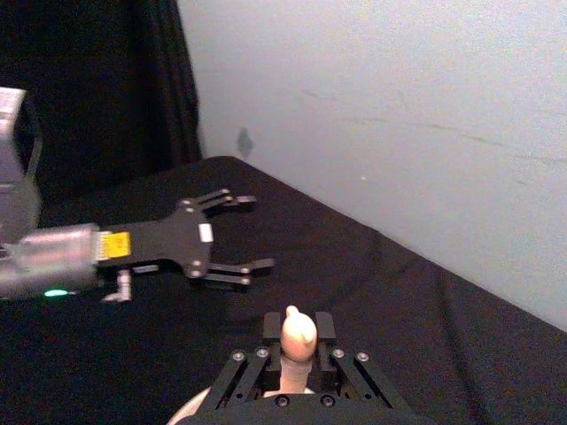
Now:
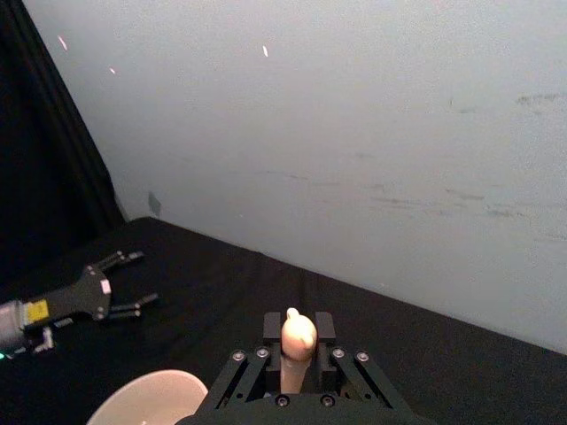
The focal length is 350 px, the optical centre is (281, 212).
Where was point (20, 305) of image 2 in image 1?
[96, 231]
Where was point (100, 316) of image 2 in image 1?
[195, 273]
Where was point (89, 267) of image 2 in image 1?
[185, 201]
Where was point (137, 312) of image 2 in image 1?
[245, 280]
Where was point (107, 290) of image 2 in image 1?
[207, 239]
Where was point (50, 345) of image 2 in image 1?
[126, 297]
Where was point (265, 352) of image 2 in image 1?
on the gripper
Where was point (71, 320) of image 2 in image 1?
[155, 269]
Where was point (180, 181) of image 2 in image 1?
[289, 119]
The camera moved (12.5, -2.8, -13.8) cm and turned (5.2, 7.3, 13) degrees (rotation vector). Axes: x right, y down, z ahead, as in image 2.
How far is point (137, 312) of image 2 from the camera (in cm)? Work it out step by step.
Match in image 1: (245, 280)
Lens distortion: small
Without the rotation = (245, 280) rotated by (-5.2, -7.3, -13) degrees = (219, 327)
Disparity in x = 219 - 137 = 82 px
Pixels from centre = 219 - 281 = -62 px
Depth = (focal length × move right - pixels from centre × move ahead) / disparity = (350 × 12.5 - (-62) × (-13.8)) / 82 = (4375 - 855.6) / 82 = 3519.4 / 82 = 42.9 cm
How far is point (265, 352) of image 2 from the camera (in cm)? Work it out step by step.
Match in image 1: it moves with the camera, so can't triangulate
Depth by eye ≈ 13.5 cm
